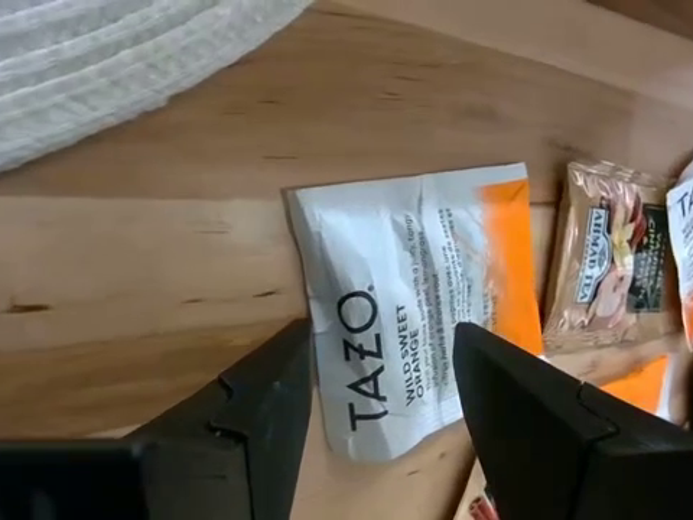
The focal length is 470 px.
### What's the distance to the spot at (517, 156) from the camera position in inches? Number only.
4.7

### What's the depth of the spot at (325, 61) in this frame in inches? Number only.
3.5

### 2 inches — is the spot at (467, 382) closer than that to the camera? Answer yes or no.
No

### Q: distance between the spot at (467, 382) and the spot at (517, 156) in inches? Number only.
2.4

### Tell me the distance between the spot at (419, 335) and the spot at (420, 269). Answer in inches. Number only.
0.6

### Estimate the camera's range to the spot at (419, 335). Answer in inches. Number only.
4.2

